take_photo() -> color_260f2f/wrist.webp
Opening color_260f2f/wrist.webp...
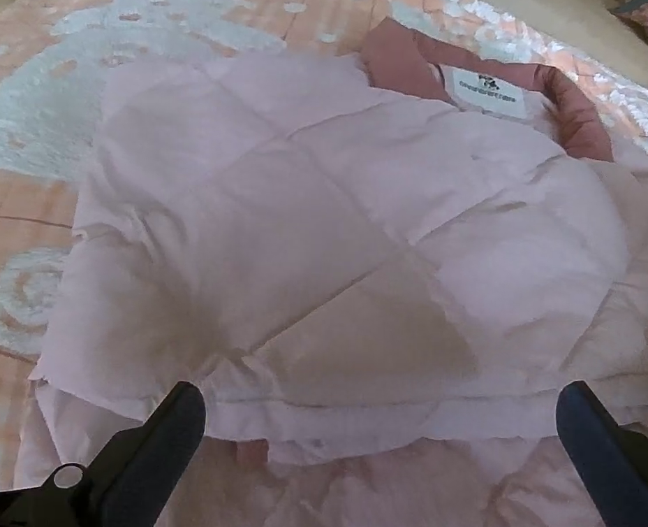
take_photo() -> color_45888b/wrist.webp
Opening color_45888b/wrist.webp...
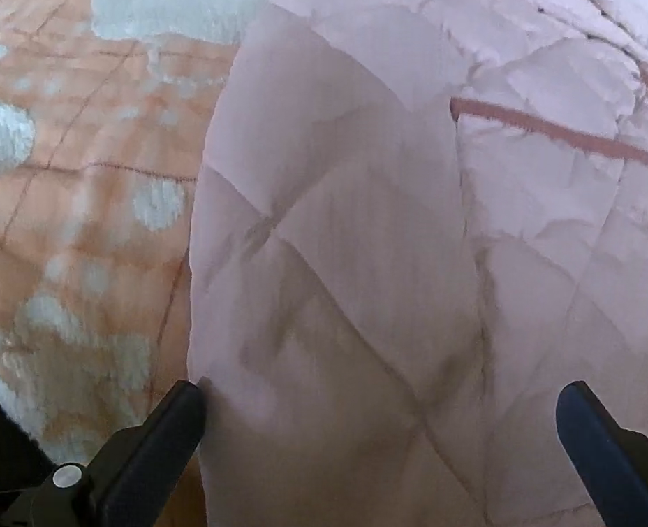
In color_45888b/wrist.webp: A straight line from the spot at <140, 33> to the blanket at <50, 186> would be 0.111 meters long.
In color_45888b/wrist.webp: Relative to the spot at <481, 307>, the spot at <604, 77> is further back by 0.098 meters.
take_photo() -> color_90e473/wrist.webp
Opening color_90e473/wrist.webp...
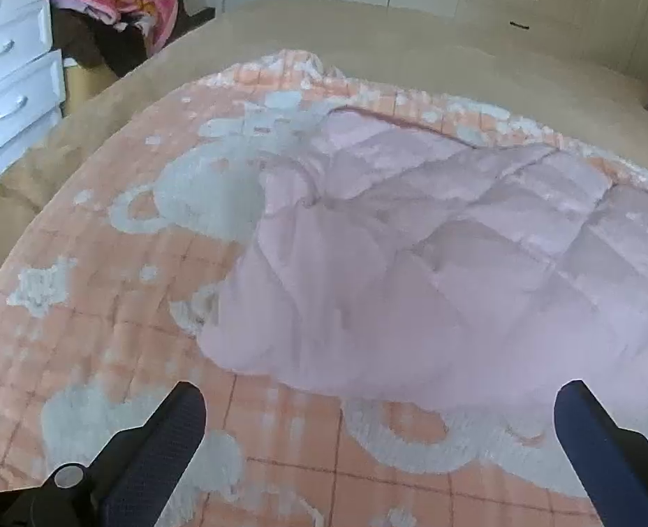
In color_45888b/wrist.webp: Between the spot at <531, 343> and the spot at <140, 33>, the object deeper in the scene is the spot at <140, 33>.
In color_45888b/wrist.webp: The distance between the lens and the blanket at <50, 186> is 0.143 meters.
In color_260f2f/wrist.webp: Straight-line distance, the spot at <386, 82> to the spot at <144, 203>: 0.191 meters.
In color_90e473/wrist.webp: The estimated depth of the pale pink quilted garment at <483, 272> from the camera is 0.242 meters.
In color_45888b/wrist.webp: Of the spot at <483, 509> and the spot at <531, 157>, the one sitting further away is the spot at <531, 157>.
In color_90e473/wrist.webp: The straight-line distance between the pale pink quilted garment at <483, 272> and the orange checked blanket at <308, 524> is 0.184 meters.
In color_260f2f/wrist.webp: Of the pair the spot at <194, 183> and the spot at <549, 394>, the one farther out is the spot at <194, 183>.
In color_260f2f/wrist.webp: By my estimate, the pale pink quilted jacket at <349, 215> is 0.164 meters from the camera.
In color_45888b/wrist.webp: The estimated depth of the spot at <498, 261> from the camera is 0.133 meters.
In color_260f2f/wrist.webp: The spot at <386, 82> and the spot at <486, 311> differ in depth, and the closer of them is the spot at <486, 311>.
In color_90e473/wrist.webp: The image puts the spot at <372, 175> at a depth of 0.341 meters.
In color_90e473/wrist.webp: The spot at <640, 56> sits 1.948 meters from the camera.
